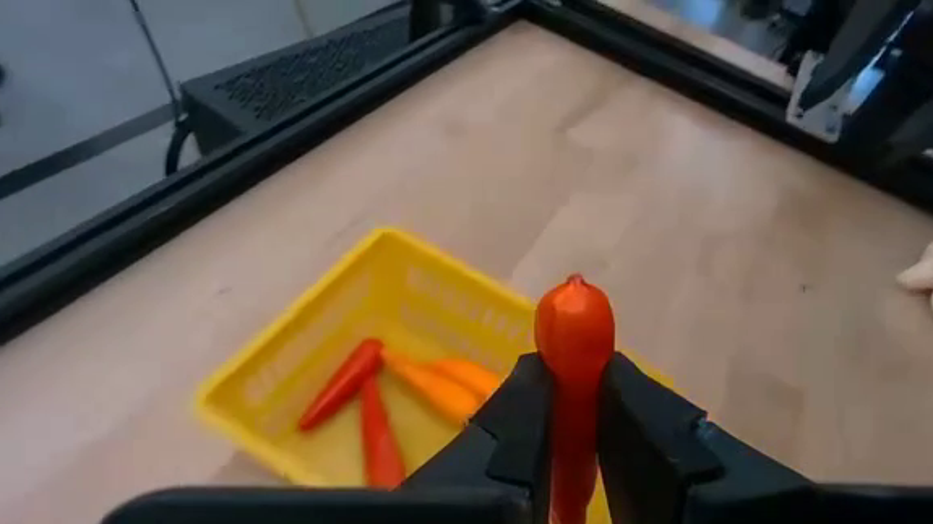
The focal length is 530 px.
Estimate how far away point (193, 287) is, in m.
0.261
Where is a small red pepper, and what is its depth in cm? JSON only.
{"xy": [361, 365], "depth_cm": 23.9}
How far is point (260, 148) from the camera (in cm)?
30.8
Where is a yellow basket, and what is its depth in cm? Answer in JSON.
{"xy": [399, 296], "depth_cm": 25.6}
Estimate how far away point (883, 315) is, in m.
0.374
